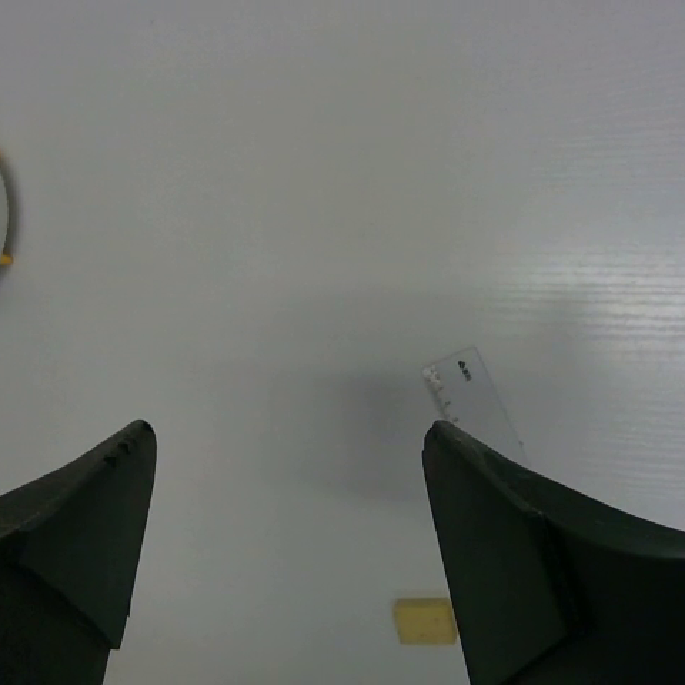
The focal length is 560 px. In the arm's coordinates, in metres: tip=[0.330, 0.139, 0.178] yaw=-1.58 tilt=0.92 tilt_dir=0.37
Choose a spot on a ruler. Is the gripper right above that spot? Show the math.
Ruler: pixel (463, 388)
Where the gripper would land: (440, 381)
Error right in the image ≈ 0.012 m
Error up in the image ≈ -0.004 m
Image right, in the arm's axes = (cos(yaw), sin(yaw)) = (cos(-1.58), sin(-1.58)) = (-0.009, -1.000)
Image up, in the arm's axes = (-sin(yaw), cos(yaw)) = (1.000, -0.009)
Move = error right × image right + error up × image up = 0.012 × (-0.009, -1.000) + (-0.004) × (1.000, -0.009) = (-0.004, -0.012) m
Target = tip + move = (0.330, 0.139) + (-0.004, -0.012) = (0.326, 0.127) m
Length of the move = √((-0.004)² + (-0.012)²) = 0.013 m
Lined up (within 0.02 m)? 0.013 < 0.02, so yes
